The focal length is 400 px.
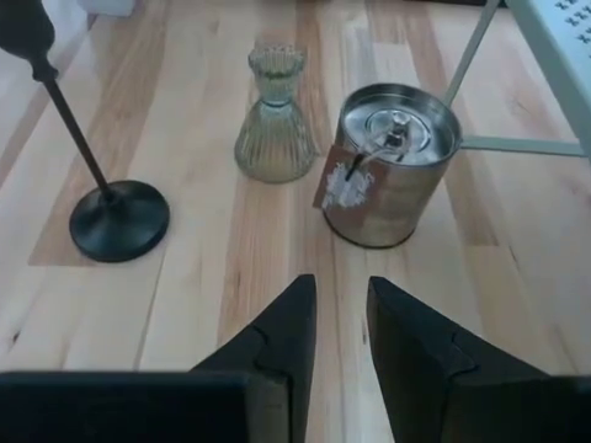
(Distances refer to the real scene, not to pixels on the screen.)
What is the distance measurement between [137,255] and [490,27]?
1.613 ft

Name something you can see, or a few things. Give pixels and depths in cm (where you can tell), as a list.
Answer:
- silvery tin-like jar [388, 163]: 22.4 cm
- grey-olive ribbed glass holder [275, 117]

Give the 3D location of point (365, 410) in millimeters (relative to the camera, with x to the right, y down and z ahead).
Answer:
(41, 110, 231)

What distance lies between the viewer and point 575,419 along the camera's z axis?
1.37 inches

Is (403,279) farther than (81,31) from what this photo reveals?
No

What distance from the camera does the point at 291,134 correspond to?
0.315 metres

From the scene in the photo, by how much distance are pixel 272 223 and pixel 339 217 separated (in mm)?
57

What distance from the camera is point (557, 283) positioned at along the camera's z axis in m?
0.286

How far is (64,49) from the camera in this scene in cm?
41.3

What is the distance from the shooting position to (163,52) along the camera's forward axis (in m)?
0.421

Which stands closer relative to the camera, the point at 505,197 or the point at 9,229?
the point at 9,229

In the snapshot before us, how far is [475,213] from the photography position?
1.050ft

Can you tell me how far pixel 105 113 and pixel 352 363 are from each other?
300 millimetres

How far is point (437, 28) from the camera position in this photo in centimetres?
48.3

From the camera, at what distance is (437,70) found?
0.431 metres

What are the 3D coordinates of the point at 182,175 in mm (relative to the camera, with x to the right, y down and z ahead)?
(-91, -37, 326)

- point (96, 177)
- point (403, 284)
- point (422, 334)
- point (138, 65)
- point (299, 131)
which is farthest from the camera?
point (138, 65)

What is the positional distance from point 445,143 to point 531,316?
0.137m
